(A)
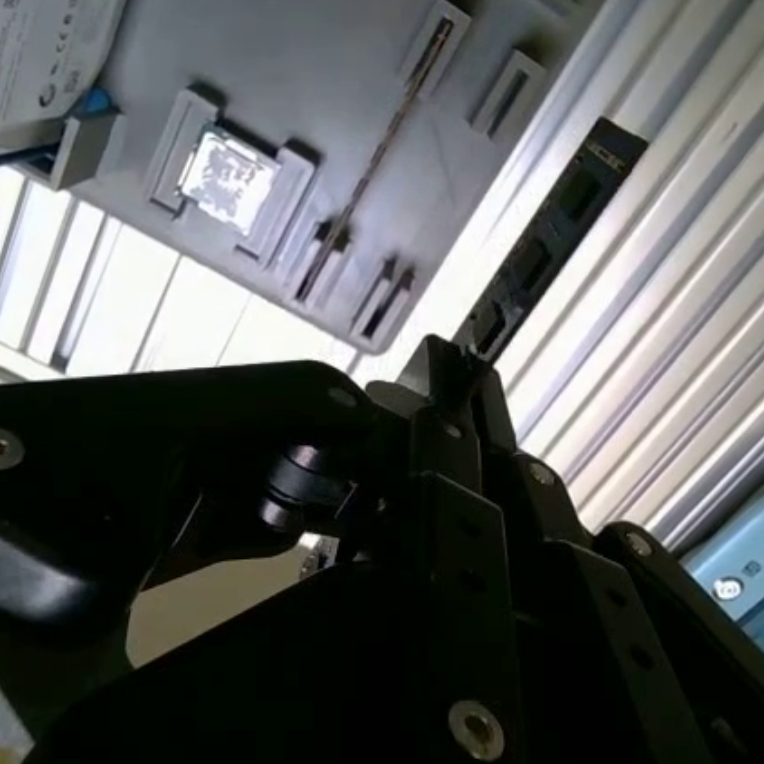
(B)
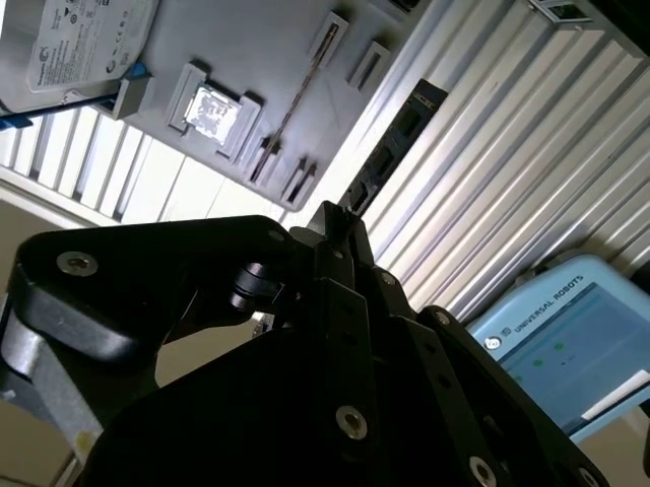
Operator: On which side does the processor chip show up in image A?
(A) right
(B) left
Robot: (B) left
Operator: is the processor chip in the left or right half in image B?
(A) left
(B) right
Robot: (A) left
